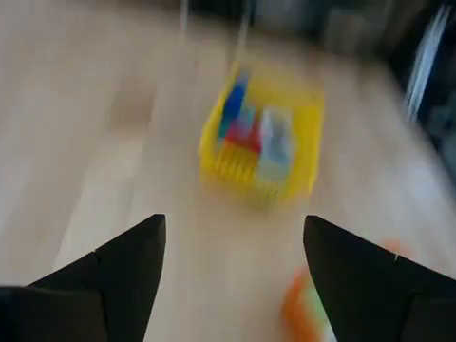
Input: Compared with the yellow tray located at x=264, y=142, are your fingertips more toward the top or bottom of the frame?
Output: The fingertips are closer to the bottom edge than the yellow tray located at x=264, y=142.
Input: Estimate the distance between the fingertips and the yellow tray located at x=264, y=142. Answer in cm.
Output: It's 21.6cm.
